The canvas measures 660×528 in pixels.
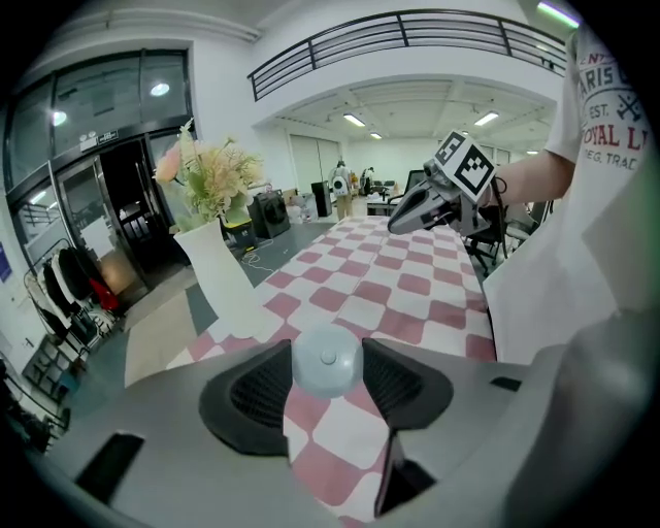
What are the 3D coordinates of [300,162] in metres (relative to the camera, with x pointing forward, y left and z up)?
(3.980, 0.772, 2.935)

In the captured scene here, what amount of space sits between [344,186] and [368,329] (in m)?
3.377

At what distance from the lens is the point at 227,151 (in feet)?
0.486

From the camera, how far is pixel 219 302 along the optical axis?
0.771ft

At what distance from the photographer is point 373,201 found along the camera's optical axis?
2444mm

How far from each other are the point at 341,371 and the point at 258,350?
0.201ft

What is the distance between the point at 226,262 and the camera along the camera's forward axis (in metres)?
0.237

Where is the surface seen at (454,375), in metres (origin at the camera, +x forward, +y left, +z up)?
(0.046, -0.053, -0.047)

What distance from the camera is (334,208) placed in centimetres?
438.7

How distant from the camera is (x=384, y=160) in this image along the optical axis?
5.033 m

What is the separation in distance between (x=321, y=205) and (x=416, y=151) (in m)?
4.149

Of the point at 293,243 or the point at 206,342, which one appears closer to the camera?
the point at 206,342

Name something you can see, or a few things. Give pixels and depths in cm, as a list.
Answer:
- round tape measure [326,364]: 10.3 cm

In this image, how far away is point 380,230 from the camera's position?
66.4 centimetres

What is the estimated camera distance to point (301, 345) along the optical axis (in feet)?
0.367

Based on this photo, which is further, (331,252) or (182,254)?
(182,254)

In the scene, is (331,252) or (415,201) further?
(331,252)

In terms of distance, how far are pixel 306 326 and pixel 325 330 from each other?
0.206 meters
